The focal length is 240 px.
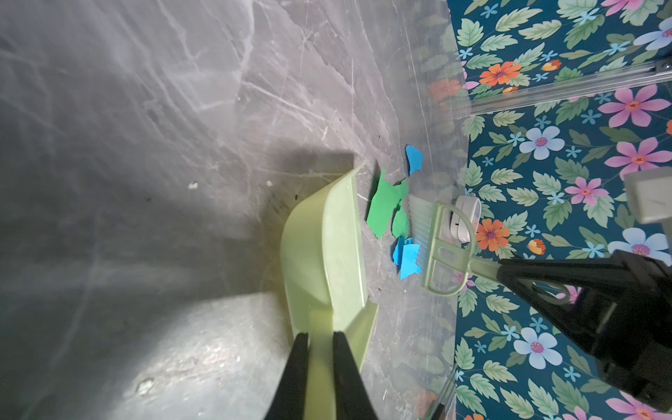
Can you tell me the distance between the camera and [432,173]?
393 millimetres

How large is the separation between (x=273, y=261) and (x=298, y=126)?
0.253 ft

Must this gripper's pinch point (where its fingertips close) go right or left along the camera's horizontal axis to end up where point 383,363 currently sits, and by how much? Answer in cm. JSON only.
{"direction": "right", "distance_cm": 6.9}

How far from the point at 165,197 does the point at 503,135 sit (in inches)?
34.41

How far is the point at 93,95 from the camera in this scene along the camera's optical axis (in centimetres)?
7.4

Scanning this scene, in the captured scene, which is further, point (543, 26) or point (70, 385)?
point (543, 26)

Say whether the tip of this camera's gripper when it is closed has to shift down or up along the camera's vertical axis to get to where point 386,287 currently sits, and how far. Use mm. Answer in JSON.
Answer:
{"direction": "down", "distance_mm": 27}

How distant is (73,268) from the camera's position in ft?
0.236

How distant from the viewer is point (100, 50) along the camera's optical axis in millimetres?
74

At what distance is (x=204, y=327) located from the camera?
0.104 m

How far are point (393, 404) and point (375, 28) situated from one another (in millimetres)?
394

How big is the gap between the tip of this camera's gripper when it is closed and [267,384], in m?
0.064

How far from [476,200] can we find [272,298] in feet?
1.730

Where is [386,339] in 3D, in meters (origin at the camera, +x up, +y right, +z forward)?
(-0.134, 0.072, 0.265)

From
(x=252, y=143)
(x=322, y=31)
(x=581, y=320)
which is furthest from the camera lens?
(x=581, y=320)

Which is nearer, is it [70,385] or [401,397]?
[70,385]

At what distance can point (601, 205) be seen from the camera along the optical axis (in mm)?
558

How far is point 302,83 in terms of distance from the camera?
0.145m

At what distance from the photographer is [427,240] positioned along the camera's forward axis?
283 mm

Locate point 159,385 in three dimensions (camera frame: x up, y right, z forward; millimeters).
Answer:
(-63, -63, 91)

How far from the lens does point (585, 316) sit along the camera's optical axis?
189 mm

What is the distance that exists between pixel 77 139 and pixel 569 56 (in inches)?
33.82

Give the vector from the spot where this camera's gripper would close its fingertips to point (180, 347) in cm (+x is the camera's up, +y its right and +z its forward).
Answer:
(-0.1, -5.8, 0.3)

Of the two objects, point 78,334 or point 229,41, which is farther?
point 229,41

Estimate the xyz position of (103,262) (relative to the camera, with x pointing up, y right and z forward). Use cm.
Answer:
(-1.5, -7.2, 7.7)

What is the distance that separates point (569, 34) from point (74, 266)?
32.00 inches

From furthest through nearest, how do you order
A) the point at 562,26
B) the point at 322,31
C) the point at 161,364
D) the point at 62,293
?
the point at 562,26 → the point at 322,31 → the point at 161,364 → the point at 62,293
